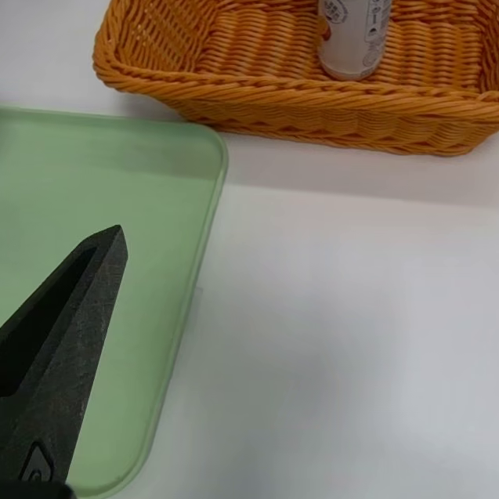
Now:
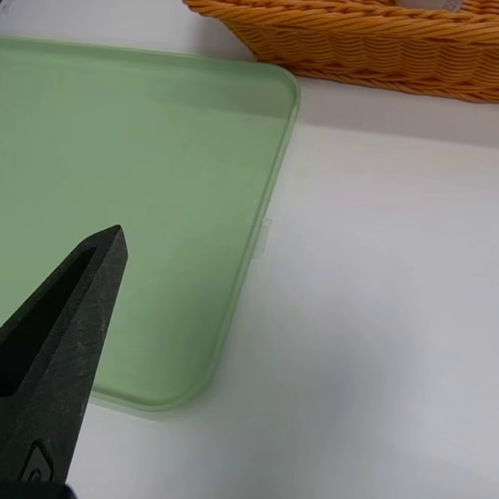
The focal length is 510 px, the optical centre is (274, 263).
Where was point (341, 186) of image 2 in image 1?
[271, 248]
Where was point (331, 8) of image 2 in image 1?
[244, 81]
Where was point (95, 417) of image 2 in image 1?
out of view
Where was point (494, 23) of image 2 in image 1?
[403, 94]
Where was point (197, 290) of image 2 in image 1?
[131, 367]
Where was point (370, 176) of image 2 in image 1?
[300, 237]
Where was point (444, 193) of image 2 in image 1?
[371, 251]
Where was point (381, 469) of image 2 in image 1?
out of view
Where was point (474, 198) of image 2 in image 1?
[400, 255]
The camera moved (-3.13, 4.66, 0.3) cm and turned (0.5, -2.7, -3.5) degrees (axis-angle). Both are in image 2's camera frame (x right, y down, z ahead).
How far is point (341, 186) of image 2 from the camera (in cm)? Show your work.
Match in image 1: (271, 248)
Lens distortion: small
Without the rotation = (271, 248) rotated by (-0.5, 2.7, 3.5) degrees = (296, 253)
Parallax in y = 253 - 186 = 67 px
Pixels from centre = 253 - 263 = -10 px
Depth = (focal length · move down - pixels from centre · move ahead) / parallax = (510 · 4.66 - (-10) · 0.3) / 67 = (2376.6 - (-3)) / 67 = 2379.6 / 67 = 35.5 cm
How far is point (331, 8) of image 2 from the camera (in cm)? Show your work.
Match in image 1: (244, 81)
Lens distortion: small
Without the rotation = (244, 81) rotated by (-0.5, 2.7, 3.5) degrees = (279, 85)
Parallax in y = 85 - 8 = 77 px
Pixels from centre = 85 - 263 = -178 px
Depth = (focal length · move down - pixels from centre · move ahead) / parallax = (510 · 4.66 - (-178) · 0.3) / 77 = (2376.6 - (-53.4)) / 77 = 2430 / 77 = 31.6 cm
